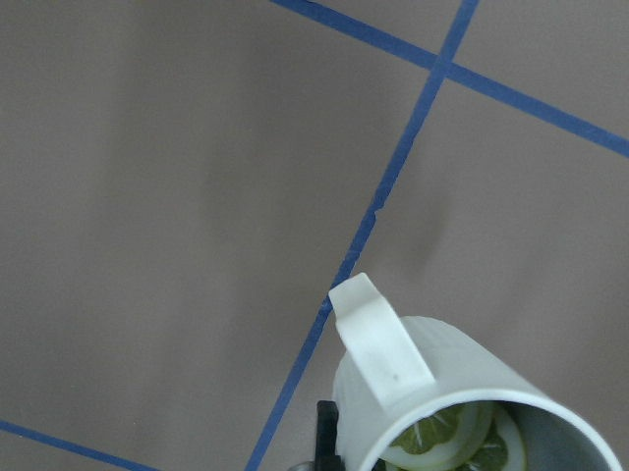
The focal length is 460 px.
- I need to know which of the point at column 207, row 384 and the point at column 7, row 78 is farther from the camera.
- the point at column 207, row 384
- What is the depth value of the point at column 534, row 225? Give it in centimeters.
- 32.2 cm
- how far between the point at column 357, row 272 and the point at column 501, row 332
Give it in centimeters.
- 12.2 cm
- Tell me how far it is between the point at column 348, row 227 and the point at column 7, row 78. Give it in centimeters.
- 24.3 cm
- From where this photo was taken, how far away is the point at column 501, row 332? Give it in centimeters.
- 35.0 cm
